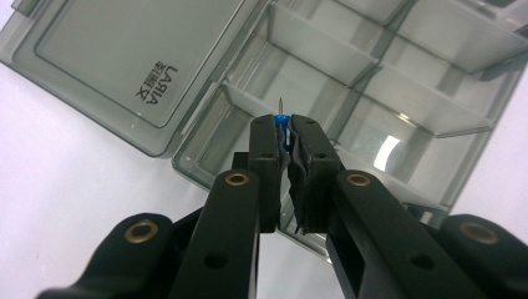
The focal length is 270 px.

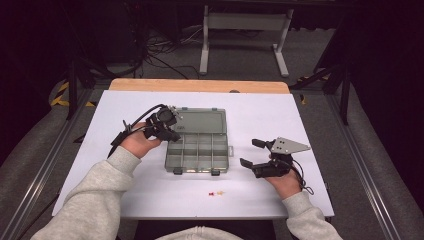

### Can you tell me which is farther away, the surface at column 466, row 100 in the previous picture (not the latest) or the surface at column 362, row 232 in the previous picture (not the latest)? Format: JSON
{"result": "surface at column 466, row 100 in the previous picture (not the latest)"}

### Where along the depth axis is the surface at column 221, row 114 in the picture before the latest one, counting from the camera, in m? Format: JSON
{"result_m": 0.172}

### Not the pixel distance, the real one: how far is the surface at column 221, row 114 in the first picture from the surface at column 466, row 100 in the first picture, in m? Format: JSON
{"result_m": 0.161}

